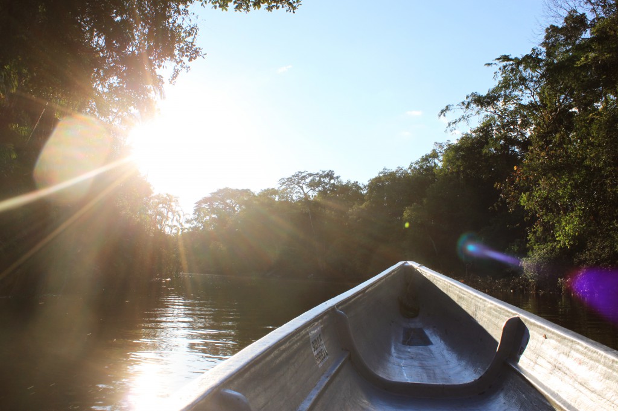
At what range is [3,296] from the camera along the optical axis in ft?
49.5

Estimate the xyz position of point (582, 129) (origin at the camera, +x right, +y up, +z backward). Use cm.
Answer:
(848, 237, -1330)

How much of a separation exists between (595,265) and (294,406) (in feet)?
73.1

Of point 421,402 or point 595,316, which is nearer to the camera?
point 421,402

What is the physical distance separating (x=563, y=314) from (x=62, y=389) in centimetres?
1319

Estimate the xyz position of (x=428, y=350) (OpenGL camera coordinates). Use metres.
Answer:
(1.16, -1.41, -4.15)

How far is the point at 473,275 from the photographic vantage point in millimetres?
29594

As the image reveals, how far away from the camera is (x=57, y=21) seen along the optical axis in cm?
636

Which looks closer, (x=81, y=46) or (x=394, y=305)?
(x=394, y=305)

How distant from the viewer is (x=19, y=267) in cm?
1498

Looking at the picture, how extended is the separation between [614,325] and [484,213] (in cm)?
2320

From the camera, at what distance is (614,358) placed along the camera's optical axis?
157 centimetres

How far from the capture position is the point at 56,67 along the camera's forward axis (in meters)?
6.59

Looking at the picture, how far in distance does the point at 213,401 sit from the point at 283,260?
51926mm

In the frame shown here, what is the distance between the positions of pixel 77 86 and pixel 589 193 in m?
14.3

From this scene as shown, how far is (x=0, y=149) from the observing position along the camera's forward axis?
7.67 m

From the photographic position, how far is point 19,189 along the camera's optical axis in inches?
445

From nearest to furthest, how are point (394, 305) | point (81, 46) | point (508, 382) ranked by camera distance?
point (508, 382) → point (394, 305) → point (81, 46)

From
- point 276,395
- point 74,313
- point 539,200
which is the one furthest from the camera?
point 539,200

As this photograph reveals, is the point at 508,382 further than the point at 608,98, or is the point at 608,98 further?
the point at 608,98

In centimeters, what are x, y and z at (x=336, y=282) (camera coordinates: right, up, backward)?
(259, -725, -4031)

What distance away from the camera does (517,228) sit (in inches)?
1145

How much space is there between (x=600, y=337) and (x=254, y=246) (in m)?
49.7
